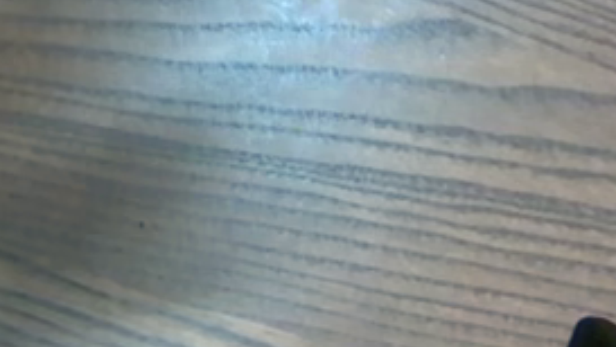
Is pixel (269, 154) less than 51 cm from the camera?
yes

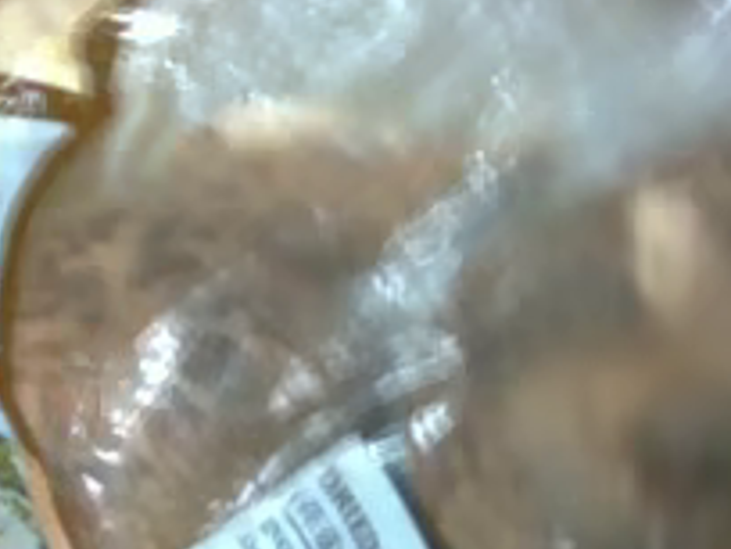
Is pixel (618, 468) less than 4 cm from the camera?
no

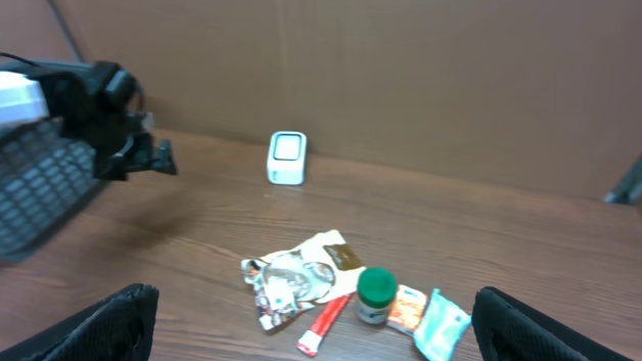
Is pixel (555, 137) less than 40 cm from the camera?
no

